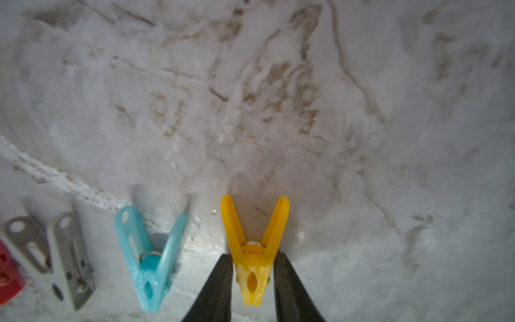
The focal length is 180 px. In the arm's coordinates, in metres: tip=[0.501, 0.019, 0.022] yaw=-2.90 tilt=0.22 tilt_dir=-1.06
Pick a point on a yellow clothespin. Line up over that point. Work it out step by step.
Yellow clothespin: pixel (253, 255)
Spot straight below the gripper: (255, 263)
Gap right in the image ≈ -0.001 m
Gap up in the image ≈ 0.011 m
Image right, in the arm's axes = (cos(yaw), sin(yaw)) = (cos(-2.90), sin(-2.90)) = (-0.971, -0.239)
Image up, in the arm's axes = (-sin(yaw), cos(yaw)) = (0.239, -0.971)
Move = gap right * image right + gap up * image up = -0.001 * (-0.971, -0.239) + 0.011 * (0.239, -0.971) = (0.004, -0.010) m
New position = tip + move = (0.501, 0.019) + (0.004, -0.010) = (0.505, 0.009) m
Distance to move = sqrt(0.004^2 + (-0.010)^2) = 0.011 m
Lined up before moving (within 0.02 m)? 0.011 < 0.02, so yes
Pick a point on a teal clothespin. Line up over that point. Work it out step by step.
Teal clothespin: pixel (151, 265)
Spot straight below the gripper: (255, 263)
Gap right in the image ≈ -0.052 m
Gap up in the image ≈ 0.002 m
Image right, in the arm's axes = (cos(yaw), sin(yaw)) = (cos(-2.90), sin(-2.90)) = (-0.971, -0.239)
Image up, in the arm's axes = (-sin(yaw), cos(yaw)) = (0.239, -0.971)
Move = gap right * image right + gap up * image up = -0.052 * (-0.971, -0.239) + 0.002 * (0.239, -0.971) = (0.051, 0.010) m
New position = tip + move = (0.501, 0.019) + (0.051, 0.010) = (0.552, 0.029) m
Distance to move = sqrt(0.051^2 + 0.010^2) = 0.052 m
Lined up before moving (within 0.02 m)? 0.052 >= 0.02, so no
